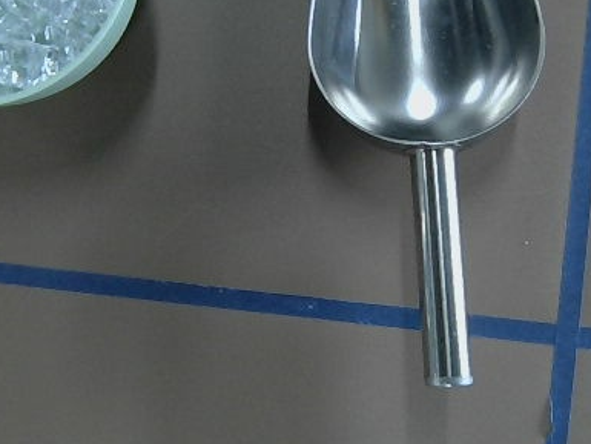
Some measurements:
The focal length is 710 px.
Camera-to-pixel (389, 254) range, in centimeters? ~32.9 cm
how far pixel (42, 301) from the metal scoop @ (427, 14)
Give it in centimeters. ~22.3 cm
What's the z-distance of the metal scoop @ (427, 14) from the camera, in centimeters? ~30.6 cm
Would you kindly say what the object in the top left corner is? A pale green round container of clear pieces
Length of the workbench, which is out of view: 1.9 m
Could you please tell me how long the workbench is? 1.9 m
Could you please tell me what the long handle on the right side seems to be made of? It seems to be made of shiny metal.
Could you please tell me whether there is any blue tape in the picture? Yes, there are strips of blue tape.
